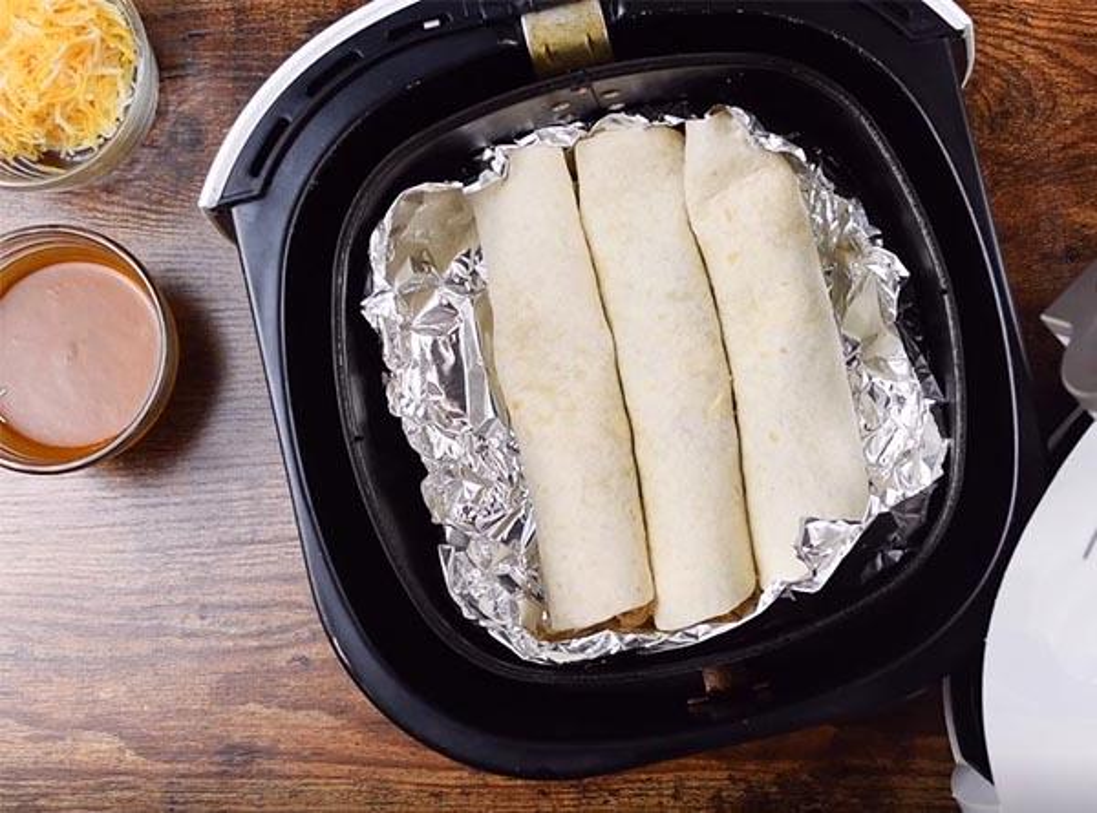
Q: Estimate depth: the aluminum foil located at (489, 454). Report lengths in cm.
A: 71.2
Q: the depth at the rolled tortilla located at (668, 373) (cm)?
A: 69.8
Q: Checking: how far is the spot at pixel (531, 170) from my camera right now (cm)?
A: 70.8
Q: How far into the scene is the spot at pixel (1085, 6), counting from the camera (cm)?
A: 73.4
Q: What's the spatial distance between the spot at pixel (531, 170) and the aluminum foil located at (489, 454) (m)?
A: 0.097
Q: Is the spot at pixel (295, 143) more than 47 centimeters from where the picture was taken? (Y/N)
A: Y.
